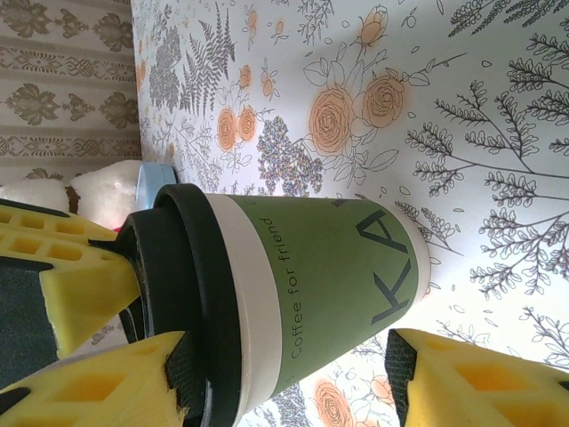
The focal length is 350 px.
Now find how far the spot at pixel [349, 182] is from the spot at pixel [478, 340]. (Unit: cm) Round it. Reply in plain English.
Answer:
My estimate is 10 cm.
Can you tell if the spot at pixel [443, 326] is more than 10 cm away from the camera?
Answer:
Yes.
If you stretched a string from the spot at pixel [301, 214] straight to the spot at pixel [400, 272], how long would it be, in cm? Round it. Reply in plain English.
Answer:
My estimate is 5 cm.
